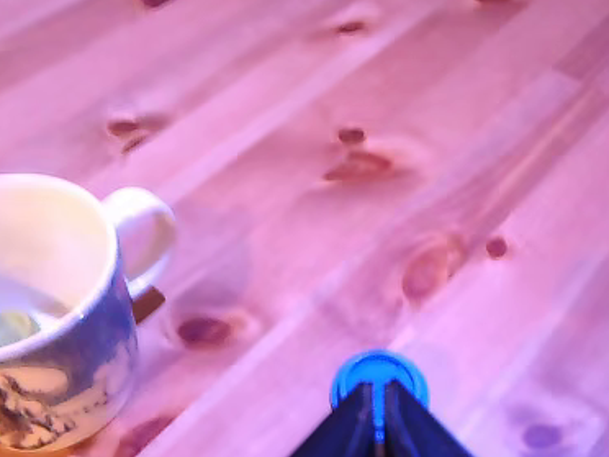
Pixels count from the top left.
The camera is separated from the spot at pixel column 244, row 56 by 0.472 metres.
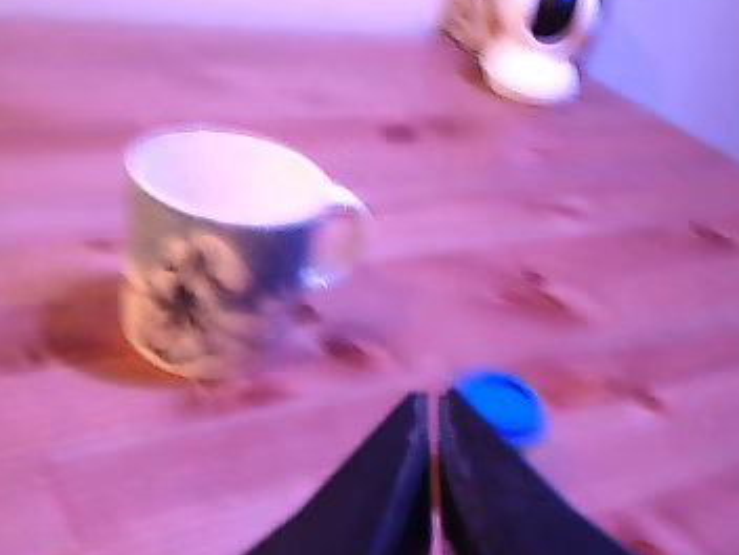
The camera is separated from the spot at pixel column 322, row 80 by 0.710 metres.
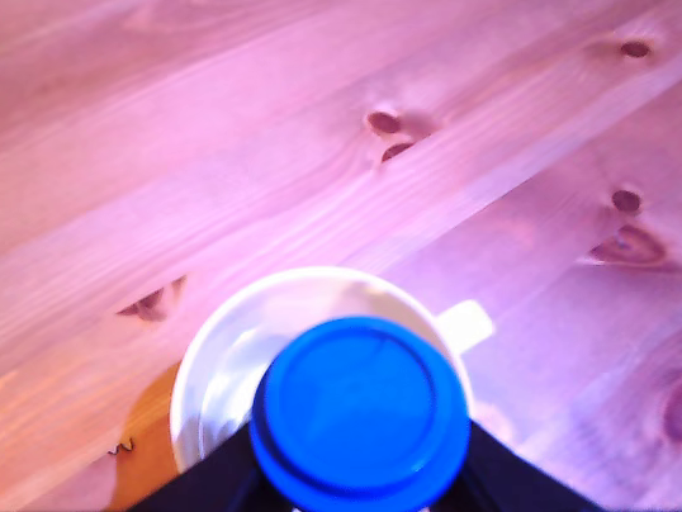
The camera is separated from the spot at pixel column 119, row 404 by 0.220 metres.
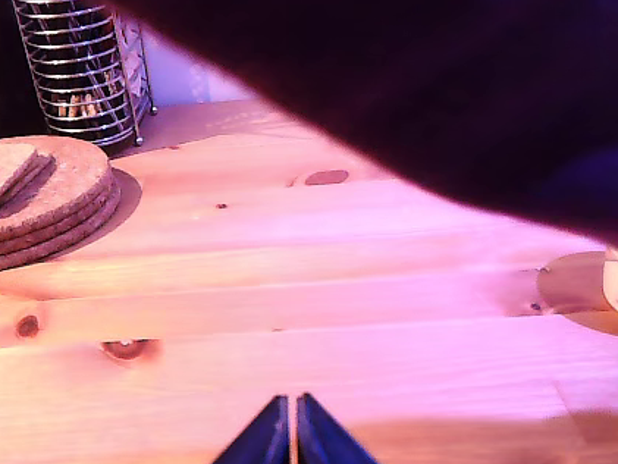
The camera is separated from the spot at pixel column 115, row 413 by 0.311 metres.
